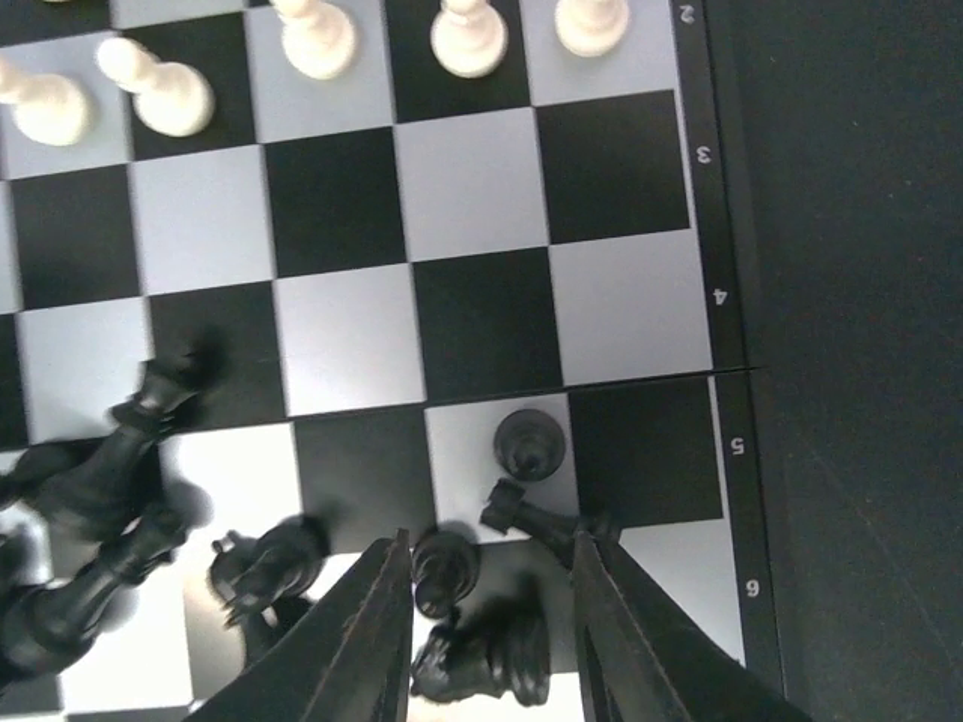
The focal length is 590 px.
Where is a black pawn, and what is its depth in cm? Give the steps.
Position in the image: (446, 567)
Opposite edges: (446, 531), (446, 617)
Size in the image = 617 - 531 = 86 px
True size ~ 1.8 cm
Depth = focal length * true size / size in the image = 590 * 1.8 / 86 = 12.3 cm
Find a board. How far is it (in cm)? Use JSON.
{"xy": [419, 254], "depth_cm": 13.3}
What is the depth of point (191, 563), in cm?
13.7
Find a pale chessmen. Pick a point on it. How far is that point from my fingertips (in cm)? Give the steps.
Where the fingertips would meet: at (492, 567), depth ~ 9.6 cm
Pale chessmen: at (172, 94), depth ~ 12.7 cm
Forward = object depth - fingertip depth = 12.7 - 9.6 = 3.1 cm
Right of the fingertips ~ -6.9 cm
Down from the fingertips ~ -9.2 cm
Total distance = sqrt(forward**2 + right**2 + down**2) = sqrt(3.1**2 + (-6.9)**2 + (-9.2)**2) = 11.9 cm
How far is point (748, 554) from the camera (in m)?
0.129
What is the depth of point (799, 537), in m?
0.144
